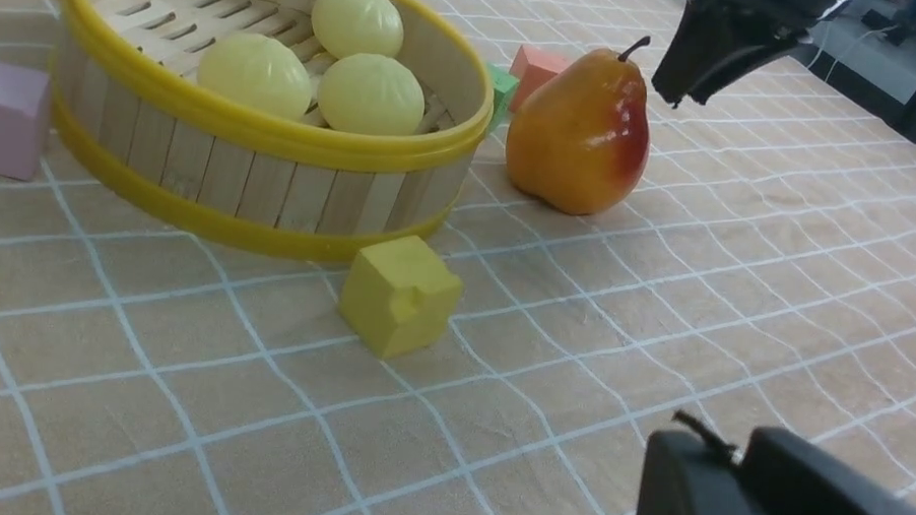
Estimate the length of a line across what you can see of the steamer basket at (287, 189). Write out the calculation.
True span ≈ 19.7 cm
Opposite edges: (64, 18), (466, 172)
Apparent span = √((466 − 64)² + (172 − 18)²) = 430 px
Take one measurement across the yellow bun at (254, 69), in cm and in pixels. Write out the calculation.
True span ≈ 5.3 cm
Opposite edges: (204, 51), (311, 91)
Apparent span = √((311 − 204)² + (91 − 51)²) = 114 px
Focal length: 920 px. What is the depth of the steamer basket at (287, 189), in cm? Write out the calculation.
Depth = focal length × true span / apparent span = 920 × 19.7 / 430 = 42.1 cm
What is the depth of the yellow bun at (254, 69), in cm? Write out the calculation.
Depth = focal length × true span / apparent span = 920 × 5.3 / 114 = 42.8 cm
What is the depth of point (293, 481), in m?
0.319
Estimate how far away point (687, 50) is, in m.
0.537
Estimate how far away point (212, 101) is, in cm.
37.5
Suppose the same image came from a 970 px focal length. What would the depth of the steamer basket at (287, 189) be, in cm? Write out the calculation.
Depth = focal length × true span / apparent span = 970 × 19.7 / 430 = 44.4 cm
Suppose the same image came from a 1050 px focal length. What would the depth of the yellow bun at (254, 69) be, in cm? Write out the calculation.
Depth = focal length × true span / apparent span = 1050 × 5.3 / 114 = 48.8 cm
